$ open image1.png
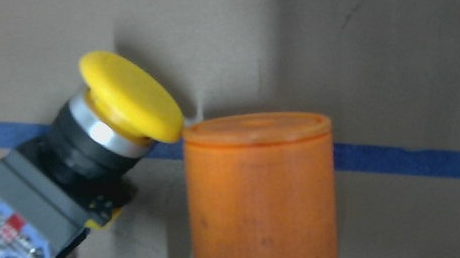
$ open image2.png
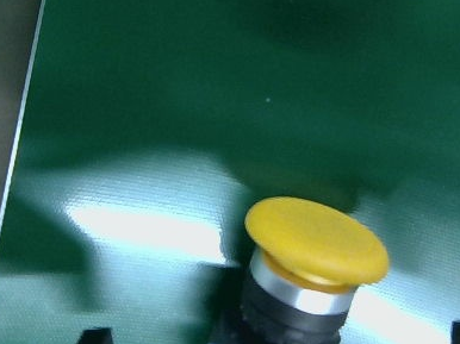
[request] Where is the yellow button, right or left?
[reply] right
